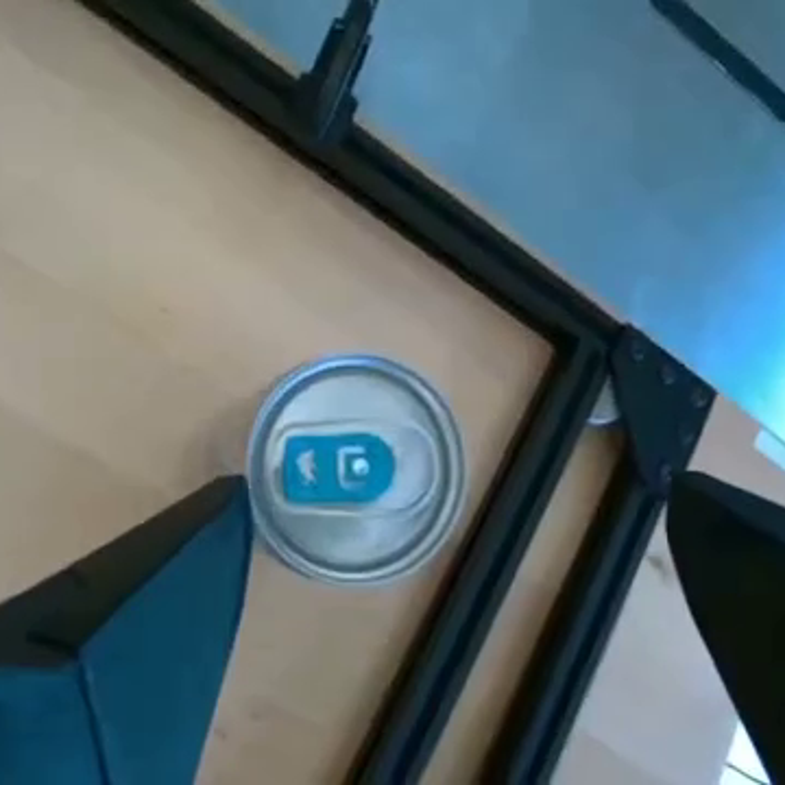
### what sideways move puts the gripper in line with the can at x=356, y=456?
left: 1.7 cm

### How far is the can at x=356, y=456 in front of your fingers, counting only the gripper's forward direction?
around 4.9 cm

